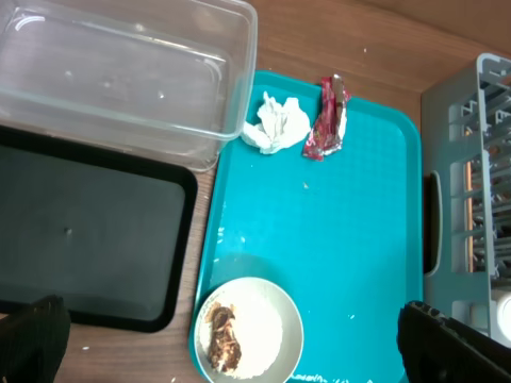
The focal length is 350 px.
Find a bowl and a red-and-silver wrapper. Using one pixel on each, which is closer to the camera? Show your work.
Bowl: pixel (249, 285), depth ≈ 41.2 cm
Red-and-silver wrapper: pixel (323, 144), depth ≈ 48.0 cm
Comparison: 41.2 < 48.0
Closer to the camera: bowl
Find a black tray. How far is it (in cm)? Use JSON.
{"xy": [48, 216], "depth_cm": 39.1}
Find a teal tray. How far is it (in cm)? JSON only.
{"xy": [313, 229], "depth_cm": 46.6}
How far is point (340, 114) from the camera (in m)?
0.48
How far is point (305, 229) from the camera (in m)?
0.46
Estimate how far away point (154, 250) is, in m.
0.41
